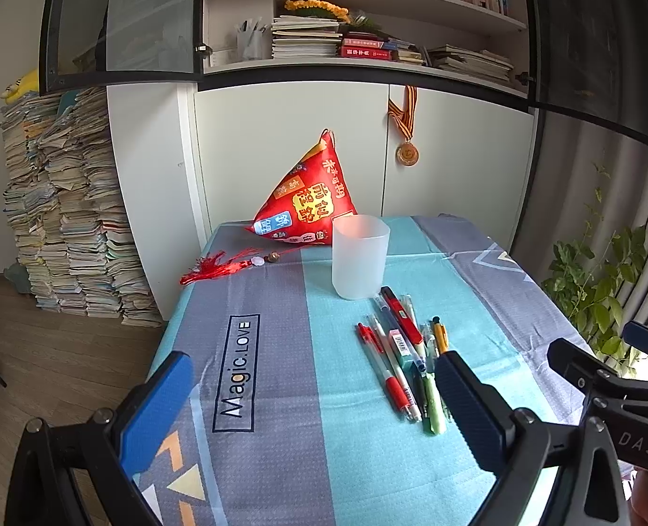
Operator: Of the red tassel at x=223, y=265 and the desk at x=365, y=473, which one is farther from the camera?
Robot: red tassel
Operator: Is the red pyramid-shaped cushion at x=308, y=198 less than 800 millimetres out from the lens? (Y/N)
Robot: Y
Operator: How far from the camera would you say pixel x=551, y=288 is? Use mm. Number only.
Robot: 530
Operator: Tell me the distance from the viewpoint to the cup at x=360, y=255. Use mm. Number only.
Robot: 350
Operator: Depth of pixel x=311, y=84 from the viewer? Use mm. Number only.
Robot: 642
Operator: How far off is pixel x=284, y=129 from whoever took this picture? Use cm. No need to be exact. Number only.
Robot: 70
